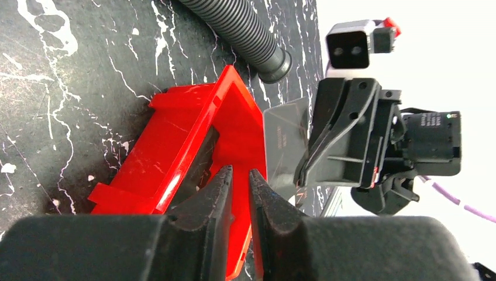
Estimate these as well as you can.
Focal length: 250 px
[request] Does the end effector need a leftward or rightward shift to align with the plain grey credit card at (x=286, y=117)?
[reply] Pretty sure it's right.
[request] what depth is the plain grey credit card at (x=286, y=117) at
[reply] Estimated at 16.7 centimetres.
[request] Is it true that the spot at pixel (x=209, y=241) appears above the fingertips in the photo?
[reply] No.
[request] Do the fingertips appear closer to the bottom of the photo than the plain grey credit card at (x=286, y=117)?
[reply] Yes.
